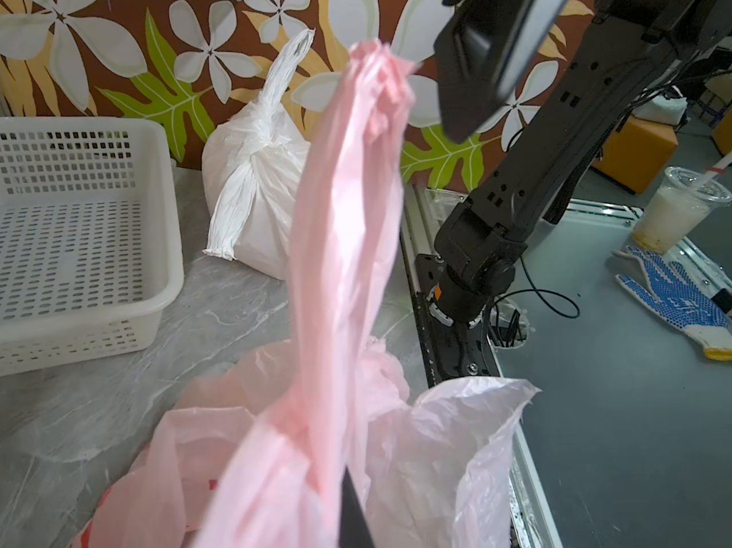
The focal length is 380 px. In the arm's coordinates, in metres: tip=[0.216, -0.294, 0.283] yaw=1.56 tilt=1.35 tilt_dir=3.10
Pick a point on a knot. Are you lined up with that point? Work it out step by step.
Knot: at (273, 131)
Where the gripper would land if lowered vertically: below the picture
Gap right in the picture ≈ -0.041 m
Gap up in the picture ≈ 0.432 m
Picture right, in the arm's axes = (cos(yaw), sin(yaw)) = (cos(1.56), sin(1.56)) = (0.011, 1.000)
Picture up, in the arm's axes = (-sin(yaw), cos(yaw)) = (-1.000, 0.011)
Move = gap right × picture right + gap up × picture up = -0.041 × (0.011, 1.000) + 0.432 × (-1.000, 0.011) = (-0.432, -0.036) m
New position = tip + move = (0.216, -0.294) + (-0.432, -0.036) = (-0.216, -0.330) m
Distance to move = √((-0.432)² + (-0.036)²) = 0.433 m
Lined up (within 0.02 m)? 0.433 ≥ 0.02, so no
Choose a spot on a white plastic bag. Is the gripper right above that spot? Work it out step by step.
White plastic bag: at (260, 193)
Where the gripper would land if lowered vertically: below the picture
Gap right in the picture ≈ -0.048 m
Gap up in the picture ≈ 0.358 m
Picture right, in the arm's axes = (cos(yaw), sin(yaw)) = (cos(1.56), sin(1.56)) = (0.011, 1.000)
Picture up, in the arm's axes = (-sin(yaw), cos(yaw)) = (-1.000, 0.011)
Move = gap right × picture right + gap up × picture up = -0.048 × (0.011, 1.000) + 0.358 × (-1.000, 0.011) = (-0.359, -0.044) m
New position = tip + move = (0.216, -0.294) + (-0.359, -0.044) = (-0.143, -0.338) m
Distance to move = √((-0.359)² + (-0.044)²) = 0.362 m
Lined up (within 0.02 m)? 0.362 ≥ 0.02, so no
